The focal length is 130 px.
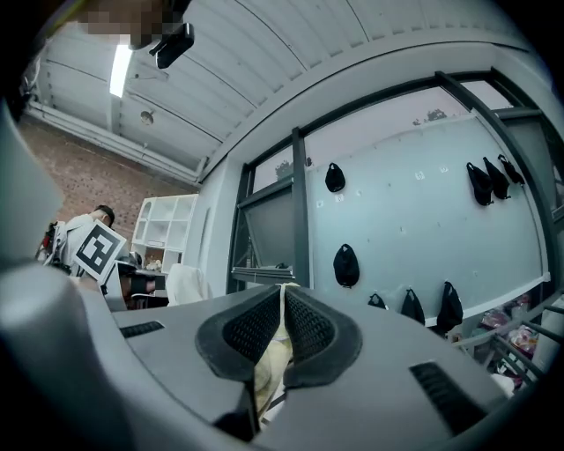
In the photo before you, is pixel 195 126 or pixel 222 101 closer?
pixel 222 101

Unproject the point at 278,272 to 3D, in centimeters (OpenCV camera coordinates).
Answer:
(-2.7, 39.6, 95.7)

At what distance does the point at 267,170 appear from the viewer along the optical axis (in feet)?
5.431

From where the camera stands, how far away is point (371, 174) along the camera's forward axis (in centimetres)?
78.0

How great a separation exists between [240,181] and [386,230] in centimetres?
173.2

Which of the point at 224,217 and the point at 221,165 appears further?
the point at 221,165

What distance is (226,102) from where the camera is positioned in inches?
48.66

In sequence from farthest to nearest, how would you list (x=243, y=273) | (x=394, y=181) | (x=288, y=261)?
(x=243, y=273)
(x=288, y=261)
(x=394, y=181)

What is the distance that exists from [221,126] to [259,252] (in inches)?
69.26

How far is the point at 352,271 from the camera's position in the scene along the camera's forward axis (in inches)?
25.63

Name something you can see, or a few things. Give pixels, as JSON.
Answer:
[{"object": "strip light", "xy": [117, 71]}]

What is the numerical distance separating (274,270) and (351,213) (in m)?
0.692

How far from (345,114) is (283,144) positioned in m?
0.763

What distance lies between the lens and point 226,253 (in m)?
1.406

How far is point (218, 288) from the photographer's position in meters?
1.230

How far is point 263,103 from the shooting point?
128.8cm

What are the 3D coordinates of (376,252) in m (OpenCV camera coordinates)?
(0.532, 0.185, 0.654)

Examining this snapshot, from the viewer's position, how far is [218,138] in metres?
1.739
